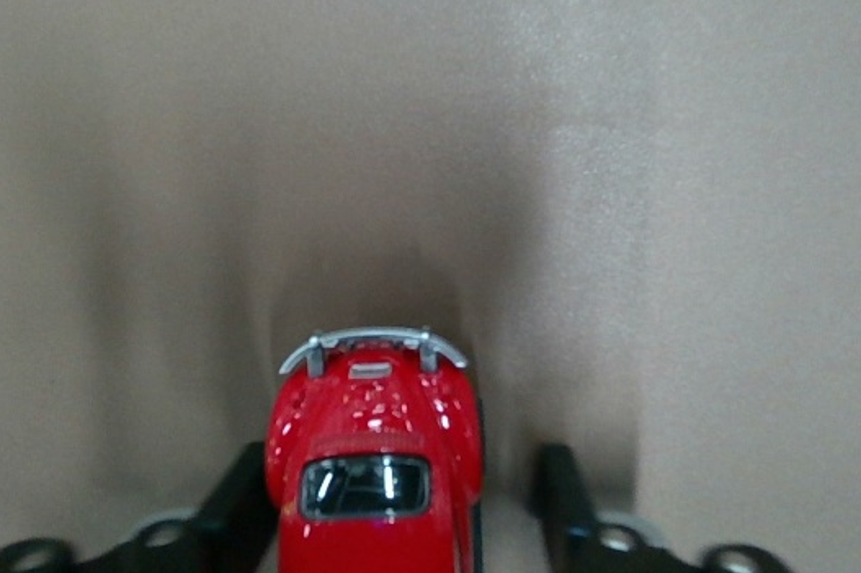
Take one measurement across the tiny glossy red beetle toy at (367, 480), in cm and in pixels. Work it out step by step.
True size ≈ 4.3 cm
Endpoints: (267, 480), (481, 480)
Apparent size = 481 - 267 = 214 px
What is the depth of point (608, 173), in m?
0.141
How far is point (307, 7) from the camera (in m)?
0.136
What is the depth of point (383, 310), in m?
0.144
